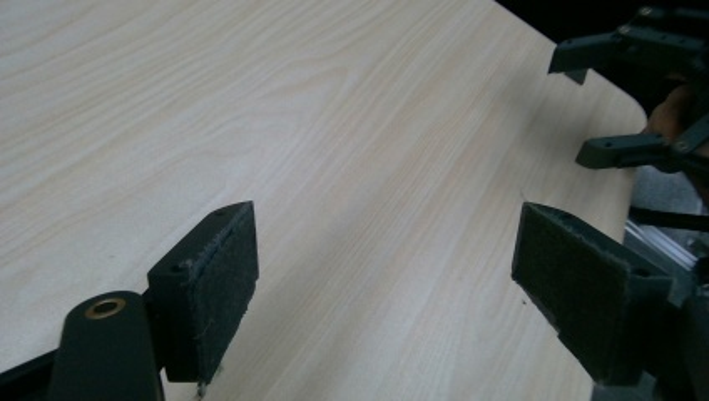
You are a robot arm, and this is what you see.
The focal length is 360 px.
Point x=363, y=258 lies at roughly 19.9 cm from the camera.
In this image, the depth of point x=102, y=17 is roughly 22.5 cm.
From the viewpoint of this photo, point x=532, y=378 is 19.4 cm away.
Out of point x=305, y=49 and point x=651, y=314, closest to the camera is point x=651, y=314.
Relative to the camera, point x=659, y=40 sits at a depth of 23.1 cm.
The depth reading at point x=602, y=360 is 7.0 cm.
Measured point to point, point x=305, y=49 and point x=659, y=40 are 23.4 cm apart.
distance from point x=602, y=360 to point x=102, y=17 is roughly 29.6 cm
